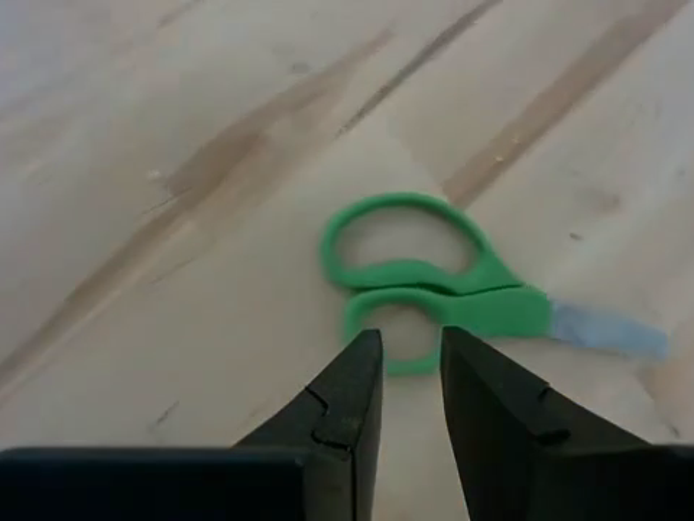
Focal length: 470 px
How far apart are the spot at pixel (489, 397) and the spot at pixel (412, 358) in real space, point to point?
~0.078 m
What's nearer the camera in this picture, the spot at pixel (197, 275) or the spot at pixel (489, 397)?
the spot at pixel (489, 397)
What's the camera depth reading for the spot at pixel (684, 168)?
~0.163 m
